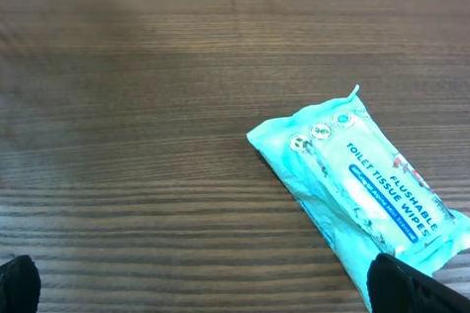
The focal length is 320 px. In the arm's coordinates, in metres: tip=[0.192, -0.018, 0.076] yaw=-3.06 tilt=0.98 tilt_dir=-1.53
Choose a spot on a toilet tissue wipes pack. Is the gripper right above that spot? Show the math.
Toilet tissue wipes pack: pixel (363, 187)
Going straight down, the gripper lands at: (192, 305)
Error right in the picture ≈ 0.092 m
Error up in the picture ≈ 0.058 m
Picture right, in the arm's axes = (cos(yaw), sin(yaw)) = (cos(-3.06), sin(-3.06)) = (-0.997, -0.082)
Picture up, in the arm's axes = (-sin(yaw), cos(yaw)) = (0.082, -0.997)
Move = error right × picture right + error up × picture up = 0.092 × (-0.997, -0.082) + 0.058 × (0.082, -0.997) = (-0.087, -0.065) m
Target = tip + move = (0.192, -0.018) + (-0.087, -0.065) = (0.105, -0.083) m
Distance to move = √((-0.087)² + (-0.065)²) = 0.109 m
Lined up (within 0.02 m)? 0.109 ≥ 0.02, so no
